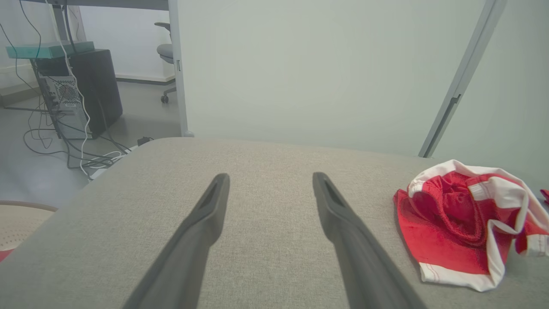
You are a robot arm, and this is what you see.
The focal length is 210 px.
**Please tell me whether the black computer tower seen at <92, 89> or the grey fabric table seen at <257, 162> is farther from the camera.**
It would be the black computer tower.

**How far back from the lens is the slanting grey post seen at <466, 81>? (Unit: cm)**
73.0 cm.

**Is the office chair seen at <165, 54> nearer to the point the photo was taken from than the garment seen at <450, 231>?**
No

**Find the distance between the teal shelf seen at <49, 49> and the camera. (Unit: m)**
It's about 0.877 m away.

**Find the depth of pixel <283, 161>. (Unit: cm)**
I'd estimate 44.0 cm.

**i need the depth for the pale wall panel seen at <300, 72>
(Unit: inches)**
About 29.0 in.

